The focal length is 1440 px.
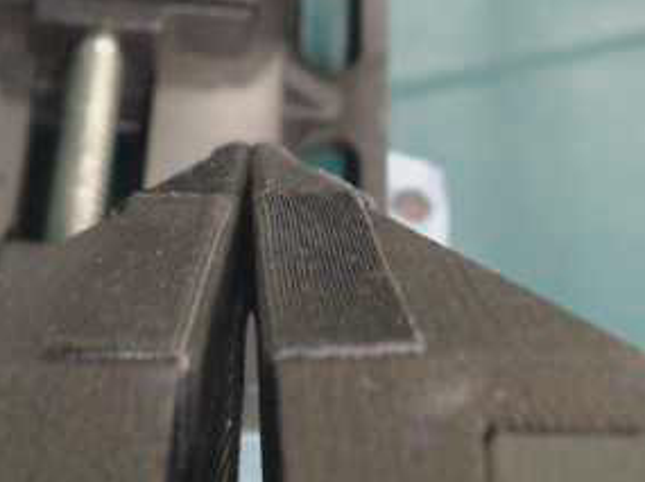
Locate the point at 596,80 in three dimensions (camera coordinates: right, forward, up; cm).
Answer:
(7.9, 41.5, 4.6)

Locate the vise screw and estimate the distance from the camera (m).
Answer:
[87,136], 0.347 m

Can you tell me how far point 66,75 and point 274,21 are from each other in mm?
56

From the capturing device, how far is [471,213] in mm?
390

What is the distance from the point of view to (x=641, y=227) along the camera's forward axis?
0.395 meters

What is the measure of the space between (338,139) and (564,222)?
6.5 centimetres

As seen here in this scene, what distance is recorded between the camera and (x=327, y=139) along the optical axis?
0.388 meters

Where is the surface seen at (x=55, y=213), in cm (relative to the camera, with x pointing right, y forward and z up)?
(-6.4, 34.3, 0.6)

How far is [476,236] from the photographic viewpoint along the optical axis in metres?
0.387

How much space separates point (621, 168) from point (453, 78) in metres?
0.053

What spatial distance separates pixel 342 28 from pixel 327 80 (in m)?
0.028

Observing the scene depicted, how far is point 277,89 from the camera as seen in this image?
0.373m

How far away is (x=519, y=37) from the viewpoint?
1.374 ft

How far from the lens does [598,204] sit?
39.6 cm

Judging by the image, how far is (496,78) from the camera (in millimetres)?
411
